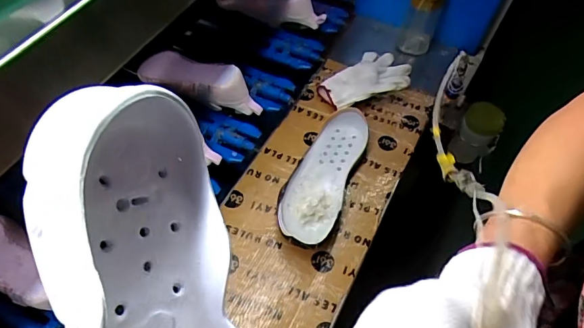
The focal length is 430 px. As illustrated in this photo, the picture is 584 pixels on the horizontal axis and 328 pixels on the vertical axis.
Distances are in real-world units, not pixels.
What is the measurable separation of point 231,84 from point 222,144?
106 mm

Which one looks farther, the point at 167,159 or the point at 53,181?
the point at 167,159

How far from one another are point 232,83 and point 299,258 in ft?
1.038

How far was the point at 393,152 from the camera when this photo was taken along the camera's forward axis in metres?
0.734

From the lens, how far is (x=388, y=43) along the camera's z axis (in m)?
0.837

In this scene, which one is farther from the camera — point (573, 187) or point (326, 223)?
point (326, 223)

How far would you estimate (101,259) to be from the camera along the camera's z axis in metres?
0.179

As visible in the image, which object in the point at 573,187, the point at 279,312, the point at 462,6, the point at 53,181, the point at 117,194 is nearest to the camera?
the point at 53,181

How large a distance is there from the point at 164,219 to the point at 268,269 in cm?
43.0

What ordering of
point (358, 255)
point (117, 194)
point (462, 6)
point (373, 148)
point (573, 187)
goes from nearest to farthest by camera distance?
point (117, 194) → point (573, 187) → point (358, 255) → point (373, 148) → point (462, 6)

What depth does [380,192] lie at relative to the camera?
0.693 metres

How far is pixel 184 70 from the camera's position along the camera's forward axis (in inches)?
30.12

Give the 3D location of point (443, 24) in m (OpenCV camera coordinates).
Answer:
(0.291, -0.269, 0.821)

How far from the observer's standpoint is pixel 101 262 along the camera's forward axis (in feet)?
0.587

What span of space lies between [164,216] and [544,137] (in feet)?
0.995

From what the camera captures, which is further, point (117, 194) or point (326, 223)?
point (326, 223)

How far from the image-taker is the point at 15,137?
2.160 ft

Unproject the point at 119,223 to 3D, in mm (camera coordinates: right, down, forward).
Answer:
(-77, 27, 190)

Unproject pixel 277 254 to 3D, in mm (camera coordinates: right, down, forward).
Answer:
(-21, 134, 631)

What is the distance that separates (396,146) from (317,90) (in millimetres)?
172

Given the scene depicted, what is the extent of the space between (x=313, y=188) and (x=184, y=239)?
46.2 cm

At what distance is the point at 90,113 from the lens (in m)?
0.180

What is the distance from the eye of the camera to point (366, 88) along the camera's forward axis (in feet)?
2.435
